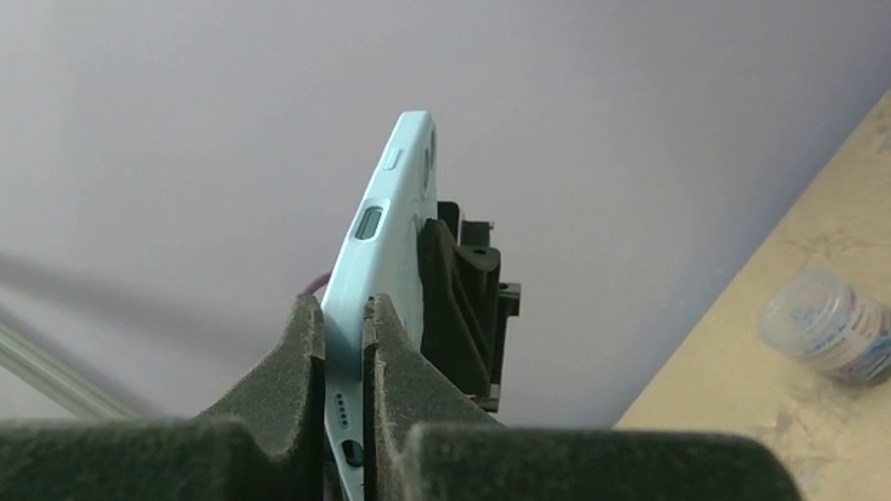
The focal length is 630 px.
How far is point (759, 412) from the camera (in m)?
0.452
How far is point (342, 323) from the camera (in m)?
0.128
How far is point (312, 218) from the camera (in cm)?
67.8
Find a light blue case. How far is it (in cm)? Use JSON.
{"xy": [378, 259], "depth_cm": 15.2}
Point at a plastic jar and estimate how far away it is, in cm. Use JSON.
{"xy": [825, 323], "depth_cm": 37.0}
